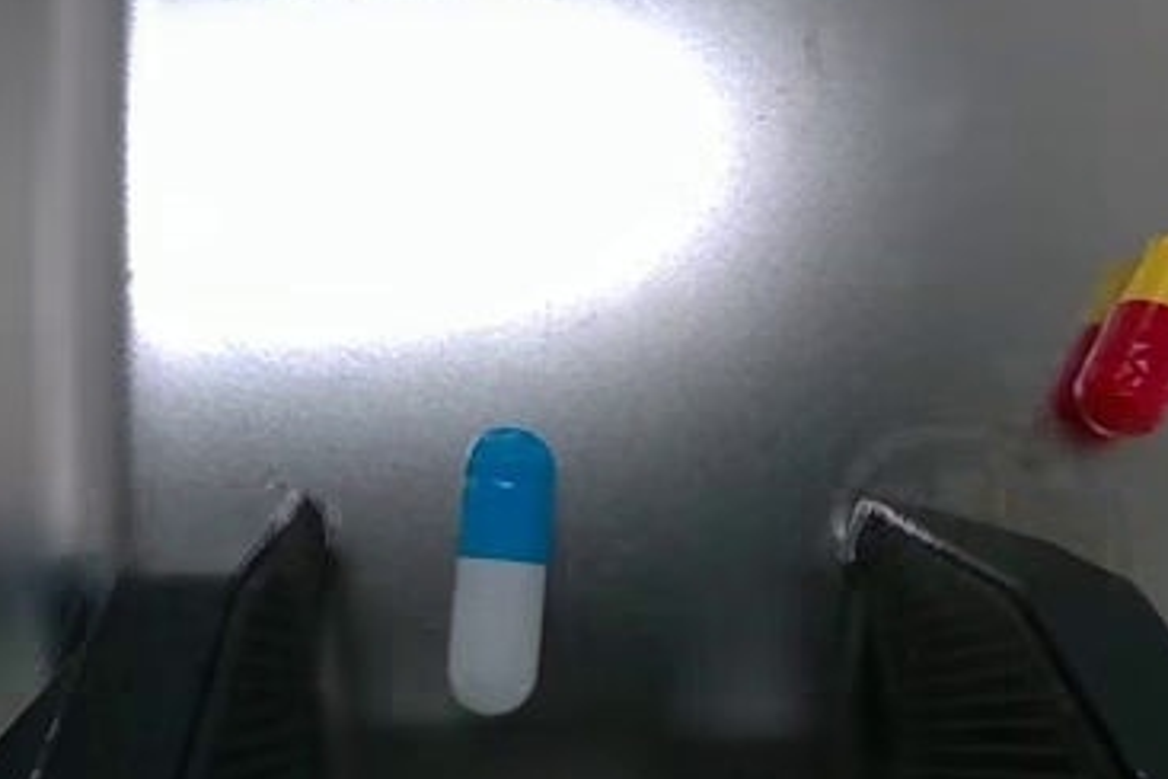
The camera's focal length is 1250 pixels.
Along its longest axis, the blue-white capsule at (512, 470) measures 0.9 inches.
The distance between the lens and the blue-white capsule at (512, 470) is 4.1 inches.
